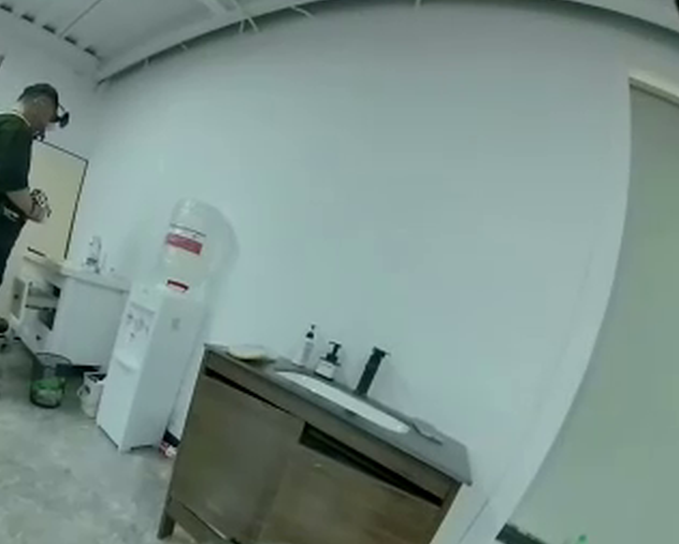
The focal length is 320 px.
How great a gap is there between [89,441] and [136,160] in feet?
6.930

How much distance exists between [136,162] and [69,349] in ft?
5.046

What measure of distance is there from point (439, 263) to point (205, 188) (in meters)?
1.342

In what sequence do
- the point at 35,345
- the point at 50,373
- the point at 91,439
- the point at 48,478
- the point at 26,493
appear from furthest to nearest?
the point at 35,345 > the point at 50,373 > the point at 91,439 > the point at 48,478 > the point at 26,493

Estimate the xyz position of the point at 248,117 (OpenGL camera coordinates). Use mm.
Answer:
(-471, 915, -1862)

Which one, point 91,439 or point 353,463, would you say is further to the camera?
point 91,439

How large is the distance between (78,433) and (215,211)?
4.531 ft

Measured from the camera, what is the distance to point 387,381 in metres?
1.193

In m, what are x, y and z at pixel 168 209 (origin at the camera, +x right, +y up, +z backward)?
(-1.040, 0.451, -1.926)

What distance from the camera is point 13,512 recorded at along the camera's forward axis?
0.491 meters

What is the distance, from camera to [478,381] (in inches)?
43.30

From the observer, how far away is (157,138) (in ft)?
7.220

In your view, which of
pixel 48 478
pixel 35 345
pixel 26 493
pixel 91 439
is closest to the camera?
pixel 26 493

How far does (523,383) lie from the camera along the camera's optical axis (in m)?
1.053

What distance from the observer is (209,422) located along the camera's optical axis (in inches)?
33.13

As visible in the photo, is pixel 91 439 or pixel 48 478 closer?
pixel 48 478

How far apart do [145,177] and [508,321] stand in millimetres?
2348

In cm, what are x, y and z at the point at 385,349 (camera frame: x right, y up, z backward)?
(18.0, -28.1, -123.5)

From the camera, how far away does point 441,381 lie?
3.727ft

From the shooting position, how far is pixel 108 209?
89.15 inches

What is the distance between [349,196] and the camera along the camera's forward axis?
58.18 inches

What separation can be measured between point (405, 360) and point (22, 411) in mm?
1907

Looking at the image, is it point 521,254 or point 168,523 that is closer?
point 168,523
